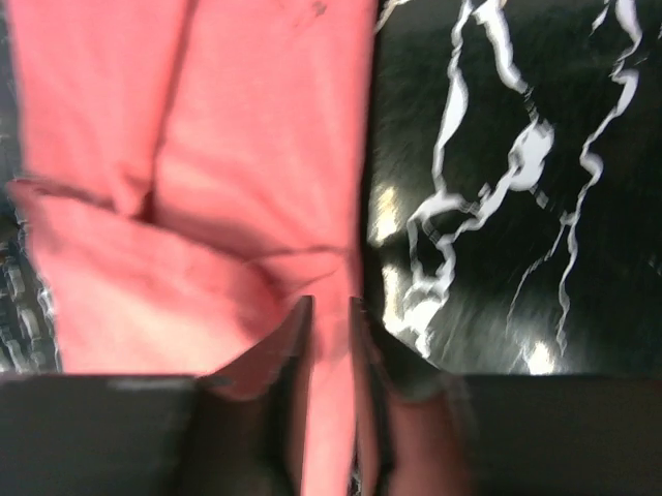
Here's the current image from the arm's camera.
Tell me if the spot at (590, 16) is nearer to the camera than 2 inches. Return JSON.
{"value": false}
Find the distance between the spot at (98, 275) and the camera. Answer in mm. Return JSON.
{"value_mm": 226}
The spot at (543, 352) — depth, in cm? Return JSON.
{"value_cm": 14.5}
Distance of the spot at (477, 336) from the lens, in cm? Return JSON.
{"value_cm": 15.6}
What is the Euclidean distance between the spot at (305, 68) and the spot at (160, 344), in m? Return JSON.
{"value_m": 0.158}
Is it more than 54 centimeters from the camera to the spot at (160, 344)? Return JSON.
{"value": false}
